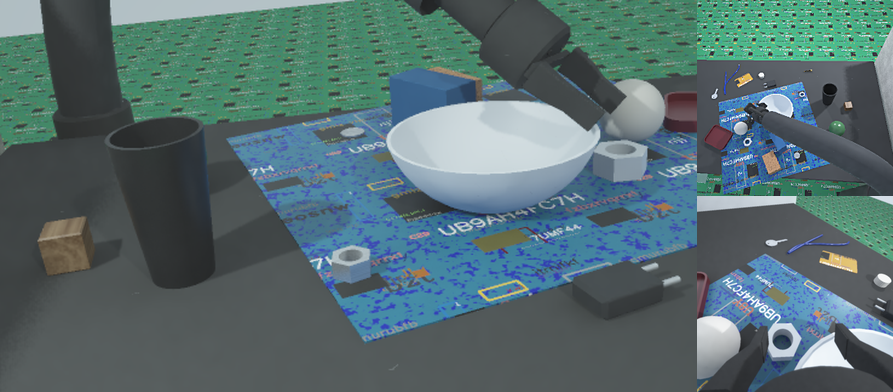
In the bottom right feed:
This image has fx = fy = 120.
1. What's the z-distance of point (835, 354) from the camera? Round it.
The depth is 5 in.
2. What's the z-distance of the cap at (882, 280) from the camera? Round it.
The depth is 10 in.
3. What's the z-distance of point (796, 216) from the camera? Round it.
The depth is 17 in.
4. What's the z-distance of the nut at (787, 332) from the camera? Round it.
The depth is 6 in.
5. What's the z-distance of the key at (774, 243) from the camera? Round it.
The depth is 12 in.
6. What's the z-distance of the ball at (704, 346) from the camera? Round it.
The depth is 4 in.
